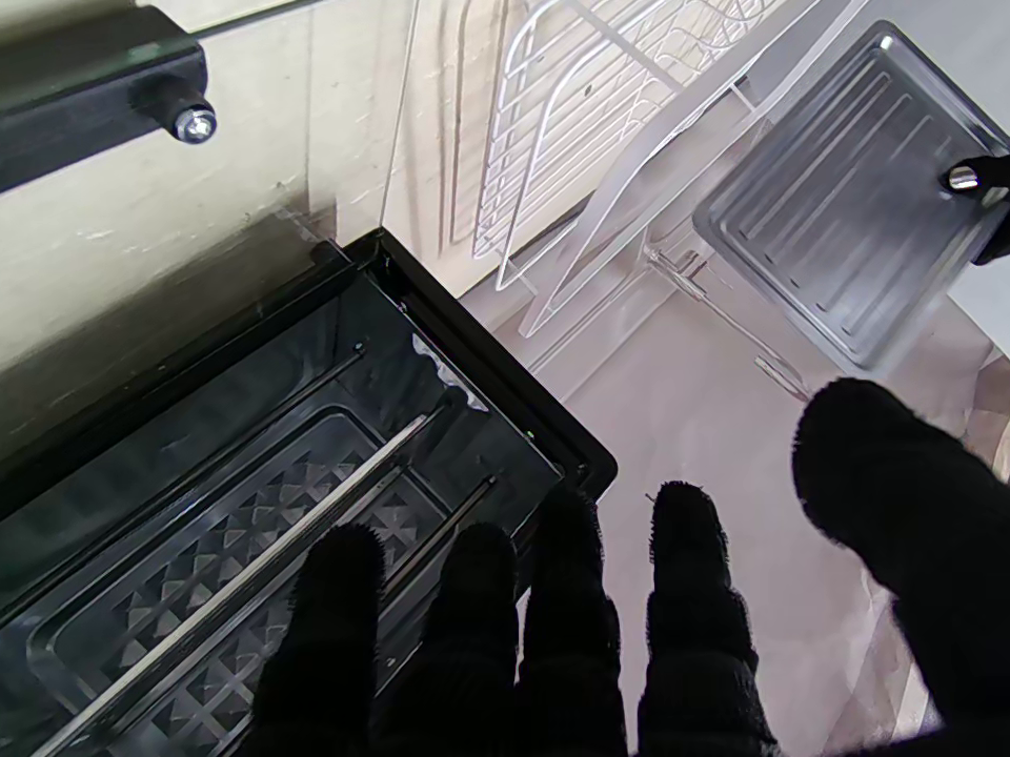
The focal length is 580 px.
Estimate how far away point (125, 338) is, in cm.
23.6
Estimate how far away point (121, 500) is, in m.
0.292
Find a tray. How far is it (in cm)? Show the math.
Position in the image: (848, 200)
Endpoints: (782, 117), (953, 278)
Span in the image = √((953 - 782)² + (278 - 117)²) = 235 px
Actual span ≈ 16.5 cm
Depth = focal length · actual span / span in the image = 580 · 16.5 / 235 = 40.7 cm
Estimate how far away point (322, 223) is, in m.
0.287
